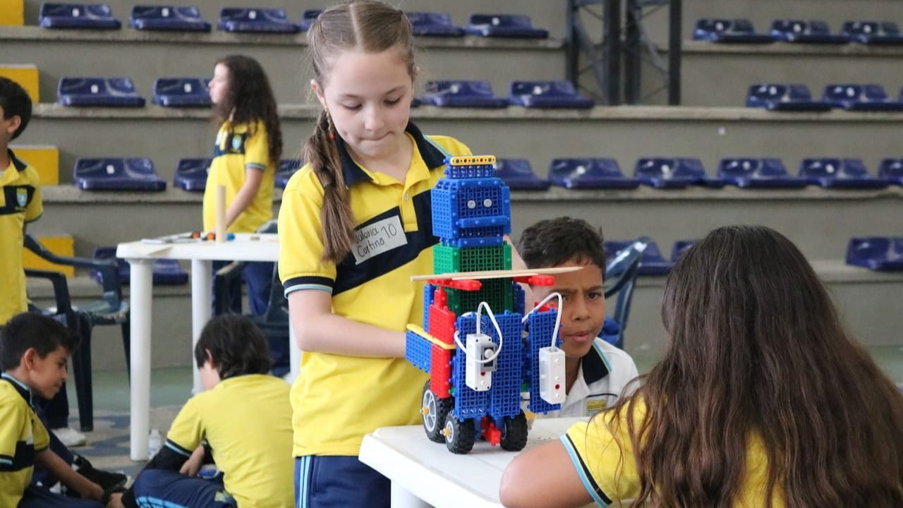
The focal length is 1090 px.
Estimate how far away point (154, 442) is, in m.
4.012
